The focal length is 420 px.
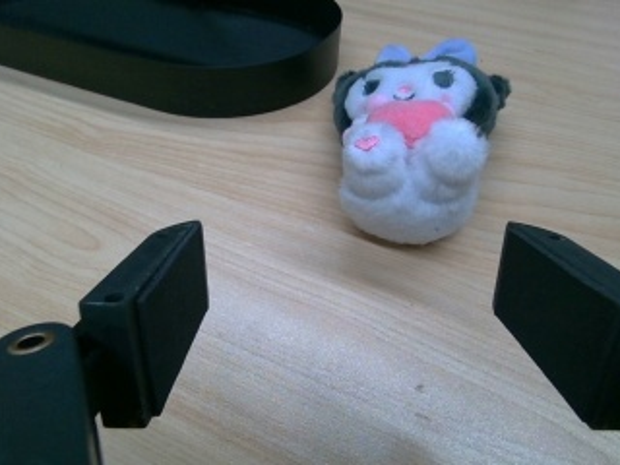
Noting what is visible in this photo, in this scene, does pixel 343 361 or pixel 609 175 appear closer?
pixel 343 361

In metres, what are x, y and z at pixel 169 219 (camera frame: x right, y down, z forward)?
(-0.061, -0.005, 0.184)

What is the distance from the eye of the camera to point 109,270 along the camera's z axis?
0.540 feet

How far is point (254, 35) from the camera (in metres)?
0.311

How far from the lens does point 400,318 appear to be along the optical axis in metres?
0.152

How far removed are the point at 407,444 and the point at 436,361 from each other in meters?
0.030

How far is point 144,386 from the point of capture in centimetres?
7.0

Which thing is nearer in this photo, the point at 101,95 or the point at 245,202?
the point at 245,202

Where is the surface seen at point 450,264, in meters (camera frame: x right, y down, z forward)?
(0.057, 0.013, 0.170)

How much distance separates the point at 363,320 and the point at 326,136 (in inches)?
4.52

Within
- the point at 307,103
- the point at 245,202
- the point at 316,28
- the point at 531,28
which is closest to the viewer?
the point at 245,202

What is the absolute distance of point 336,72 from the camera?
27.6 centimetres

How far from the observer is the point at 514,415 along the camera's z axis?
5.08 inches

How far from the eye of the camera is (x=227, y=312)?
6.01 inches

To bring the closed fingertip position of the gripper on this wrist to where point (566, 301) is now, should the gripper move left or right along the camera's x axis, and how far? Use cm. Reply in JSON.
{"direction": "right", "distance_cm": 3.6}

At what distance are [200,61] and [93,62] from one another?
0.068m

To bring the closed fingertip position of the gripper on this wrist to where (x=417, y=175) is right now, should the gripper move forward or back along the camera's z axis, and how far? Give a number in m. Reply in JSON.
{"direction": "forward", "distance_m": 0.033}

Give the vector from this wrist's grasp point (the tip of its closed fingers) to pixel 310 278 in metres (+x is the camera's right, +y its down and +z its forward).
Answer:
(-0.010, 0.011, 0.052)

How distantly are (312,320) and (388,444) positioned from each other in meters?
0.047

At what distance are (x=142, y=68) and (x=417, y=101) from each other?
0.153 m

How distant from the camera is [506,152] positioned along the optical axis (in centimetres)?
22.4

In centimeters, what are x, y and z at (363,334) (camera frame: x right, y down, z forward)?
(1.9, 3.6, 14.8)

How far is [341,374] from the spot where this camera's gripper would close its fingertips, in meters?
0.047

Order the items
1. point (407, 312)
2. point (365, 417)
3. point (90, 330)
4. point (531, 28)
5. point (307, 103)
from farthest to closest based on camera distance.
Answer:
point (531, 28), point (307, 103), point (407, 312), point (365, 417), point (90, 330)

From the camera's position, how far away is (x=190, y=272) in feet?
0.299

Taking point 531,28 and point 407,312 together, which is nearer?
point 407,312
